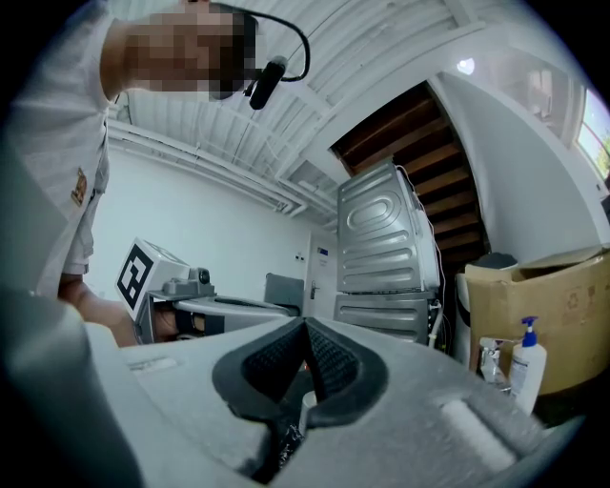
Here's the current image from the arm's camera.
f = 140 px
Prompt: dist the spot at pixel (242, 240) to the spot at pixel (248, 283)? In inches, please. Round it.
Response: Roughly 24in.

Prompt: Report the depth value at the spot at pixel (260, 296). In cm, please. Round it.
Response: 194cm from the camera.

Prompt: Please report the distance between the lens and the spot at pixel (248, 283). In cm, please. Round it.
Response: 189cm from the camera.

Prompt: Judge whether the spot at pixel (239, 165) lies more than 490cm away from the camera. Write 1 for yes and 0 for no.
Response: 0

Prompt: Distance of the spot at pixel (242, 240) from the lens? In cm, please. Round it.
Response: Looks like 200cm.

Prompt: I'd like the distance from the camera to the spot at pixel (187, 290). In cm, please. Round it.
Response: 12cm.

